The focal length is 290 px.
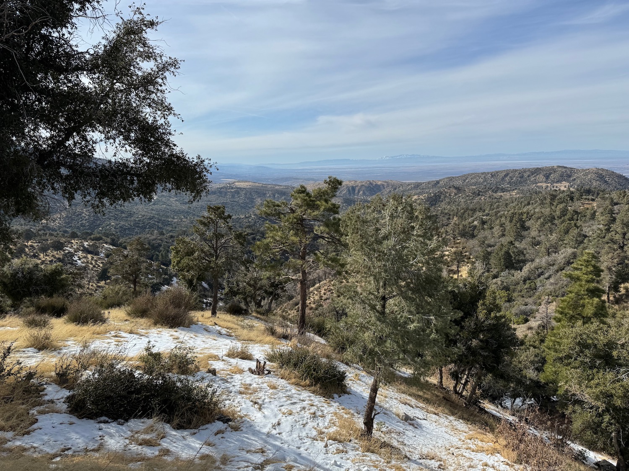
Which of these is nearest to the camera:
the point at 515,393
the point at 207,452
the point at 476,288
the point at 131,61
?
the point at 207,452

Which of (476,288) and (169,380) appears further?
(476,288)

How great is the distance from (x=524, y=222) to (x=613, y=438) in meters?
71.1

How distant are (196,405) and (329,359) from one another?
20.2ft

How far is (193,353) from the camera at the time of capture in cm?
909

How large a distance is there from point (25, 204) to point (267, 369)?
23.4 feet

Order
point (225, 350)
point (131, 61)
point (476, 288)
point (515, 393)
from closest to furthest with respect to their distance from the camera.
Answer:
point (131, 61)
point (225, 350)
point (476, 288)
point (515, 393)

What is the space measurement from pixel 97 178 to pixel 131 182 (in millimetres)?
544

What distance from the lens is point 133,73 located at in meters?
5.63

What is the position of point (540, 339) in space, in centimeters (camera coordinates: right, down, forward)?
(2299, 1057, 2973)

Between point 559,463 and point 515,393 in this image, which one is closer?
point 559,463

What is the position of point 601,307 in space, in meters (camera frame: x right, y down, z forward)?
(23.73, 5.92, 24.16)

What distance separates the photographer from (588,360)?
15047 mm

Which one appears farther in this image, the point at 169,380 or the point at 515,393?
the point at 515,393

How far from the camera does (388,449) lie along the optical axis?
689 centimetres

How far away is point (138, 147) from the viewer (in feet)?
19.4

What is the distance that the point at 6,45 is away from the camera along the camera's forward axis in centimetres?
400

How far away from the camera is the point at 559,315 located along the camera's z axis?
25.7 metres

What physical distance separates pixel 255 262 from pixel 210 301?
107 feet

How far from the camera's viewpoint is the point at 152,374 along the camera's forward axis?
240 inches

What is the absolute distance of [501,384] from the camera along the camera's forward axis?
18.6 meters

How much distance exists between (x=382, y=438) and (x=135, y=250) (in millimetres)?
23488

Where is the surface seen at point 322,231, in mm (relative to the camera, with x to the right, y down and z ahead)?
(377, -204, 14219)
